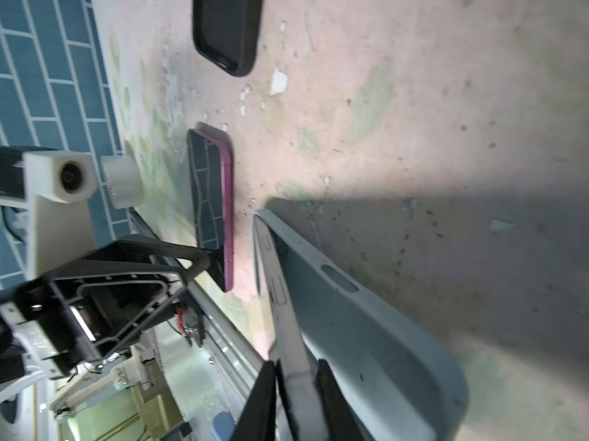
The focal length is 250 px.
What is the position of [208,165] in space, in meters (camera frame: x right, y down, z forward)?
(-0.074, -0.044, 0.216)

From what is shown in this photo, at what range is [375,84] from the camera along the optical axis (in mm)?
109

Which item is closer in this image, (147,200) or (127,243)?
(127,243)

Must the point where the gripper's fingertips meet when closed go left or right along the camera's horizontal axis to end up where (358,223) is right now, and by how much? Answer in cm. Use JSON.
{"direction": "right", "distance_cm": 3.5}

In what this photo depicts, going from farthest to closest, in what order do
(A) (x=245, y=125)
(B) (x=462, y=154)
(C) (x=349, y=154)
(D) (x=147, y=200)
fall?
(D) (x=147, y=200)
(A) (x=245, y=125)
(C) (x=349, y=154)
(B) (x=462, y=154)

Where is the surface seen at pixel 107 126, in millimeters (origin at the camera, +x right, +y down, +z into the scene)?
(-403, -190, 538)

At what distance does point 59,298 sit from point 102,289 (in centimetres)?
2.2

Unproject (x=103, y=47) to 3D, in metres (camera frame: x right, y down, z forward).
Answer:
(-0.328, -0.279, 0.435)

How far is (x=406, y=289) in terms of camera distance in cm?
11.6

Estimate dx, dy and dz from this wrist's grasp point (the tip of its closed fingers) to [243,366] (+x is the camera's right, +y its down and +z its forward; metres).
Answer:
(-0.056, 0.103, 0.188)

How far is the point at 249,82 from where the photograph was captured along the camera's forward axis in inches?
6.68

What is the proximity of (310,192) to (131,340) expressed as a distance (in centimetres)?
15.2

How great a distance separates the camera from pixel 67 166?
15.9cm

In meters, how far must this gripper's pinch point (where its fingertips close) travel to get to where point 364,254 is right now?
0.065

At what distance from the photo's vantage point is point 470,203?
0.092m

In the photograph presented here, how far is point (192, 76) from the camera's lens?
8.93 inches

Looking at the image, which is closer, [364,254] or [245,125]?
[364,254]

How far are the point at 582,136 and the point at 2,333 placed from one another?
28.2cm

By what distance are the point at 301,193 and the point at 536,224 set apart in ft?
0.345

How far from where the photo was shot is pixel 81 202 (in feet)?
0.580

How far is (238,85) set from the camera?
0.587 ft

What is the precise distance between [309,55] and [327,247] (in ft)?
0.315

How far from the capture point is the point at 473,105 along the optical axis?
3.39 inches

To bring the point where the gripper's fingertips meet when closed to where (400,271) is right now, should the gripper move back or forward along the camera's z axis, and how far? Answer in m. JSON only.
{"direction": "forward", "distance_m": 0.025}

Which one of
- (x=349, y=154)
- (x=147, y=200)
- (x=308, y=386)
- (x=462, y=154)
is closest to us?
(x=308, y=386)

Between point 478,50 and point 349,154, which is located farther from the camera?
point 349,154
